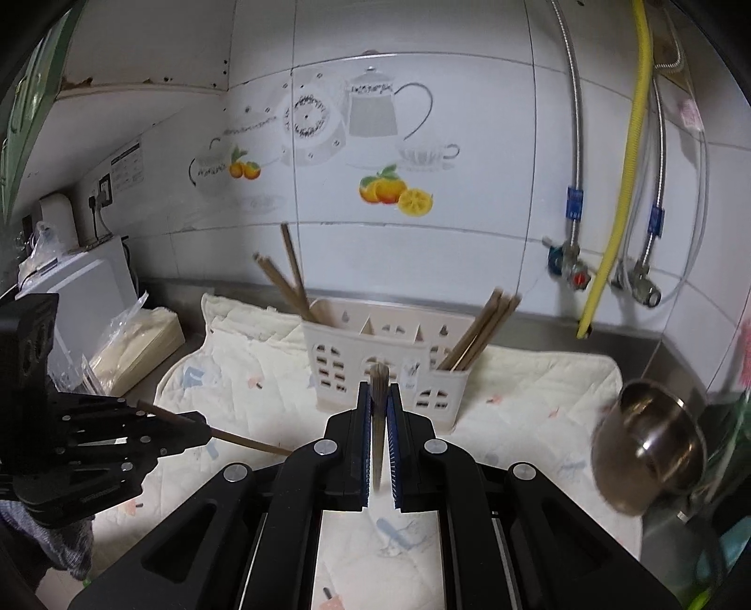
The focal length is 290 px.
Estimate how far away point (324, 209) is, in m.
0.39
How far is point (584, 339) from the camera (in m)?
0.36
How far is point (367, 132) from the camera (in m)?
0.32
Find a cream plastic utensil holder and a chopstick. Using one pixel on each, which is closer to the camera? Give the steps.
Cream plastic utensil holder: at (342, 361), depth ≈ 32.3 cm
Chopstick: at (157, 411), depth ≈ 14.1 cm
Compare the depths: 14.1 < 32.3
Closer to the camera: chopstick
